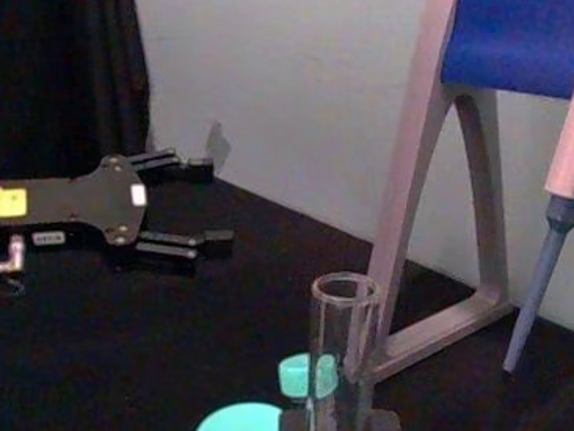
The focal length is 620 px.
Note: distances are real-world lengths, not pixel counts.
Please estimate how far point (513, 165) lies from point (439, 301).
13.2 centimetres.
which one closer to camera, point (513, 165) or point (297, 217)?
Point (513, 165).
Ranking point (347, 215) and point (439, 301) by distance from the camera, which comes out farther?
Point (347, 215).
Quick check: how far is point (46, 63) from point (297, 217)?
49.5 centimetres.
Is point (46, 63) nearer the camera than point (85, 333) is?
No.
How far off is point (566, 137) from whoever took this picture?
28.2 centimetres.
